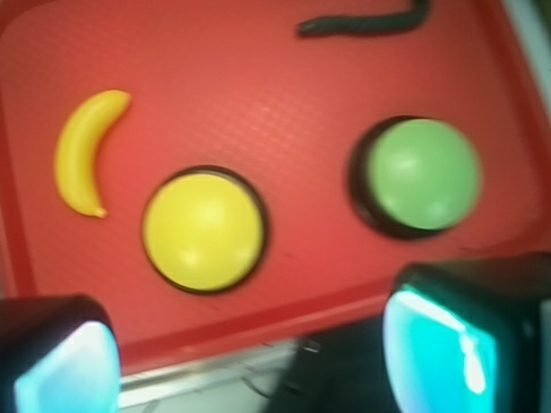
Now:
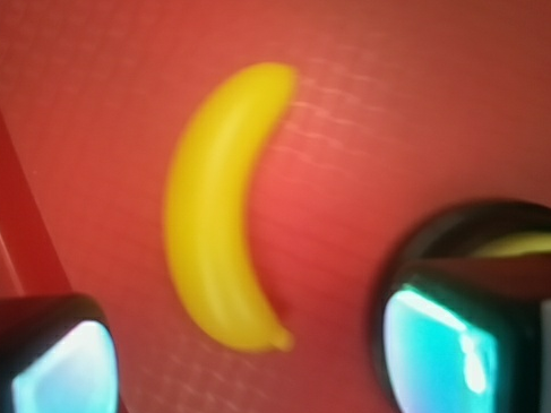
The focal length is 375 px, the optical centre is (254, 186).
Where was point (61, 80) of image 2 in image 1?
[32, 85]
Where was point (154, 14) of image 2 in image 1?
[79, 62]
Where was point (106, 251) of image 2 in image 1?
[35, 166]
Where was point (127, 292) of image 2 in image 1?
[40, 186]
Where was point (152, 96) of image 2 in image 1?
[70, 99]
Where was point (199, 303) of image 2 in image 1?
[64, 186]
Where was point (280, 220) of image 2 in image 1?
[115, 162]
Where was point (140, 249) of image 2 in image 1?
[50, 167]
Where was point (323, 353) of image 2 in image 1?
[123, 229]
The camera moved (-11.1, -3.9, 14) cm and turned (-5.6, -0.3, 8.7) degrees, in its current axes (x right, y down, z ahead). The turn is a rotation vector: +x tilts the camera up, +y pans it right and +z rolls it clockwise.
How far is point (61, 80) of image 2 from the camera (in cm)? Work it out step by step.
Same point in image 1: (32, 85)
Lens distortion: too large to triangulate
Estimated depth ~ 12.9 cm
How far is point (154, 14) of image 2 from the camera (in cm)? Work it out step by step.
Same point in image 1: (79, 62)
Lens distortion: small
With the camera's turn undone = (79, 62) rotated by (5.6, 0.3, -8.7) degrees = (55, 50)
Shift in x = 55 - 154 = -99 px
Pixels from centre = 55 - 254 = -199 px
Depth = (focal length * move right - pixels from centre * move ahead) / shift = (375 * (-11.1) - (-199) * 14) / (-99) = (-4162.5 - (-2786)) / (-99) = -1376.5 / (-99) = 13.9 cm
